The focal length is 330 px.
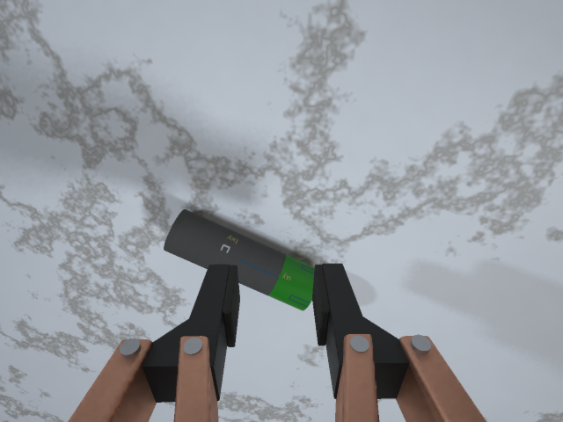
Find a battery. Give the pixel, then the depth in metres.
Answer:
(244,253), 0.147 metres

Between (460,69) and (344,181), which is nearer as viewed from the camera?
(460,69)

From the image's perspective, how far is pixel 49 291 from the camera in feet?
0.667

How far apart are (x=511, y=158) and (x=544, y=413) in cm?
16.6

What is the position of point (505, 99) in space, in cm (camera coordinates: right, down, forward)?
(7.9, -3.9, 11.8)

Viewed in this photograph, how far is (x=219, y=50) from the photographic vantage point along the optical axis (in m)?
0.123

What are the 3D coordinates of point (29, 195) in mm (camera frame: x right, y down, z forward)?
(-128, -8, 169)

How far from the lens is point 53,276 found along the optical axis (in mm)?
196

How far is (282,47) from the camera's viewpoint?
0.119m

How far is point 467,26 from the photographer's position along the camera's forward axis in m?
0.109

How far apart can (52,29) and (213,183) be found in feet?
0.276

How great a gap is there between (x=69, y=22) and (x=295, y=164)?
0.101 m

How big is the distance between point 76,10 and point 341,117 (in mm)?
106

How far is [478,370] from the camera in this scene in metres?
0.184

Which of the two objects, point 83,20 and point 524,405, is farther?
point 524,405

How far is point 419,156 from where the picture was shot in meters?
0.132

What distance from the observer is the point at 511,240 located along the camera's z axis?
0.143m
